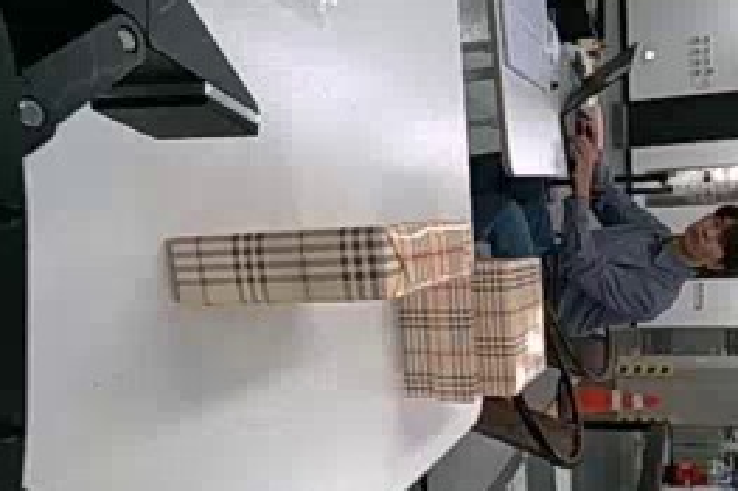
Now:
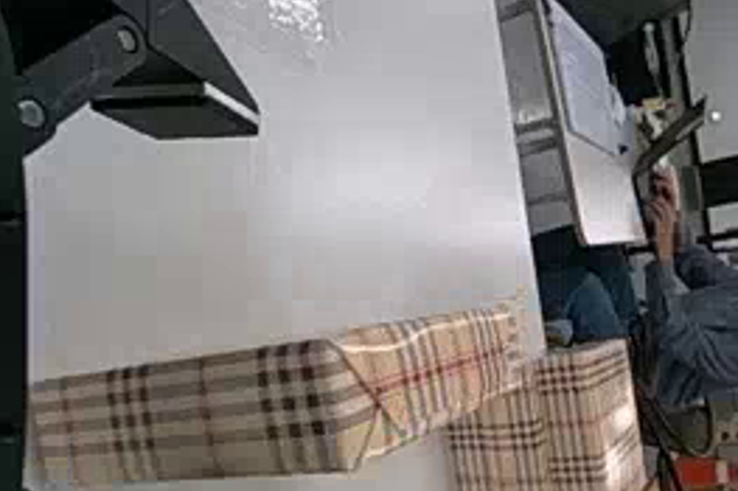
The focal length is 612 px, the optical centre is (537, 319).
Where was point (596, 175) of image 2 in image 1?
[526, 108]
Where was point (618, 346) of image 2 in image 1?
[534, 262]
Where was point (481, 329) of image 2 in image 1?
[450, 233]
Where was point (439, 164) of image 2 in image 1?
[403, 99]
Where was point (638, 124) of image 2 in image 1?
[572, 62]
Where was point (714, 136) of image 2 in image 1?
[645, 75]
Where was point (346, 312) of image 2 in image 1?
[335, 214]
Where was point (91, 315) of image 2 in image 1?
[190, 198]
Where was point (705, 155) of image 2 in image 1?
[635, 94]
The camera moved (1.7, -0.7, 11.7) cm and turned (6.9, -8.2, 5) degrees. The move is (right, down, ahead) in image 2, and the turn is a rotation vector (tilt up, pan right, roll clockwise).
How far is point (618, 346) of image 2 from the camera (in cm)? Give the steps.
Match in image 1: (534, 262)
Lens distortion: small
With the camera's turn undone = (534, 262) rotated by (-6.9, 8.2, -5) degrees = (620, 332)
Parallax in y = 332 - 346 = -14 px
Pixels from centre = 332 - 319 = 13 px
Depth = (focal length × move down - pixels from centre × move ahead) / parallax = (612 × (-0.7) - 13 × 11.7) / (-14) = (-428.4 - 152.1) / (-14) = -580.5 / (-14) = 41.5 cm
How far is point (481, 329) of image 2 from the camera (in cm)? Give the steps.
Match in image 1: (450, 233)
Lens distortion: small
With the camera's turn undone = (450, 233) rotated by (-6.9, 8.2, -5) degrees = (535, 312)
Parallax in x = 535 - 481 = 54 px
Pixels from centre = 535 - 537 = -2 px
Depth = (focal length × move right - pixels from centre × move ahead) / parallax = (612 × 1.7 - (-2) × 11.7) / 54 = (1040.4 - (-23.4)) / 54 = 1063.8 / 54 = 19.7 cm
